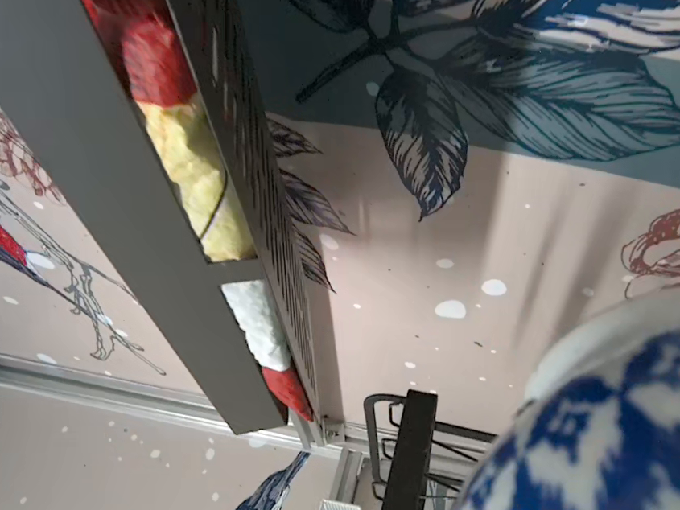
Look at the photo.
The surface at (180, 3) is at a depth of 17 centimeters.
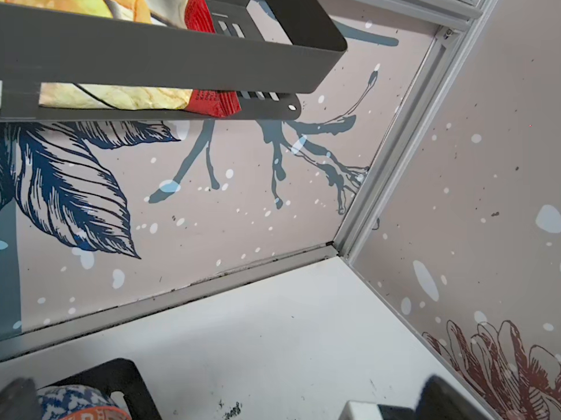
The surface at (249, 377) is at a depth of 49 centimeters.
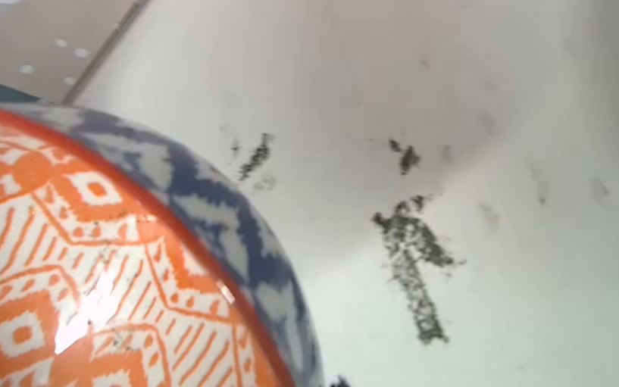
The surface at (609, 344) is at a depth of 15 centimeters.
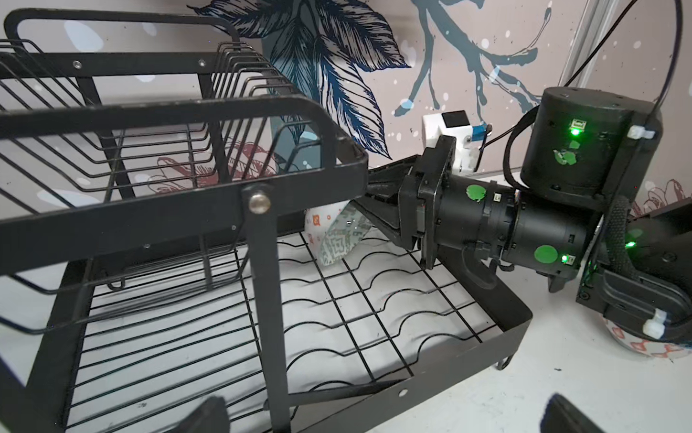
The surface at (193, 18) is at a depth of 32 centimeters.
